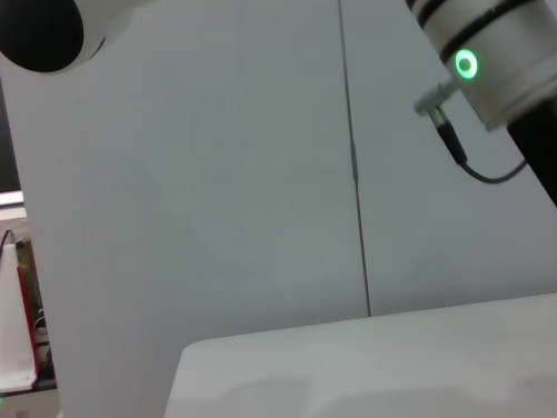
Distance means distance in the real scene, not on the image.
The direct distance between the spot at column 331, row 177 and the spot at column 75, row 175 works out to 28.4 cm.
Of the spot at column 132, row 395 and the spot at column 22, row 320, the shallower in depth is the spot at column 132, row 395.
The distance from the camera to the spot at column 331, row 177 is 74.6 cm.
